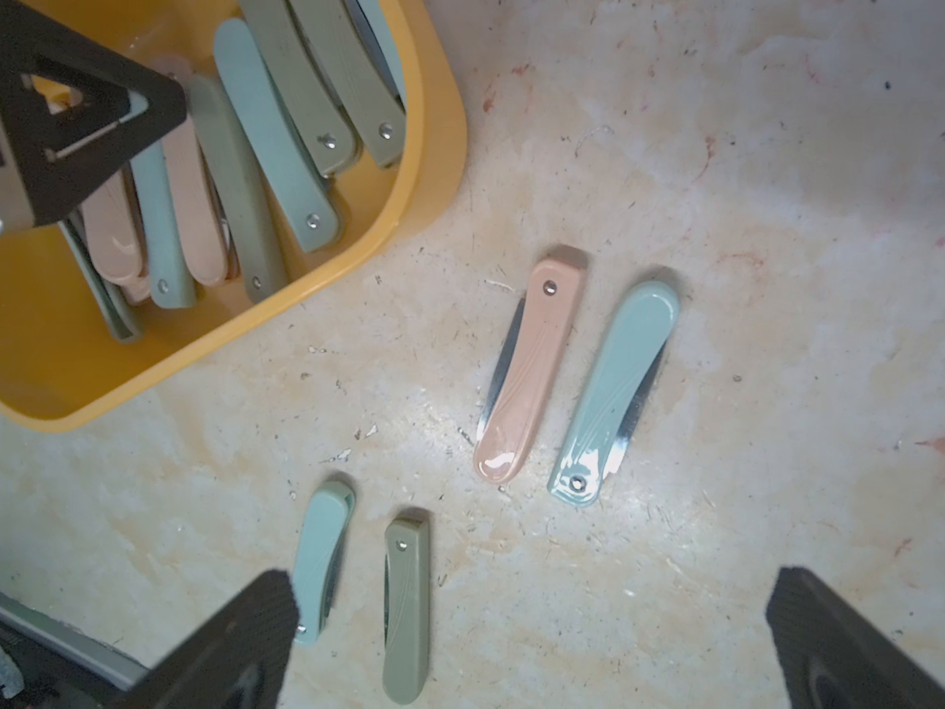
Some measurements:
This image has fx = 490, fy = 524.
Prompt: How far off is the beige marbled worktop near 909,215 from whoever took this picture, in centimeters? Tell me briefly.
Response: Roughly 17.1 cm.

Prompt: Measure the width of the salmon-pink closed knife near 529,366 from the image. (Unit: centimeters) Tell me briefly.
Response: Close to 2.5 cm.

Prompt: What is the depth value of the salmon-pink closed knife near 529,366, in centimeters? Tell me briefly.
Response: About 20.7 cm from the camera.

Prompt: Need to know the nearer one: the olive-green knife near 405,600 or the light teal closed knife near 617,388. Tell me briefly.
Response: Should be the light teal closed knife.

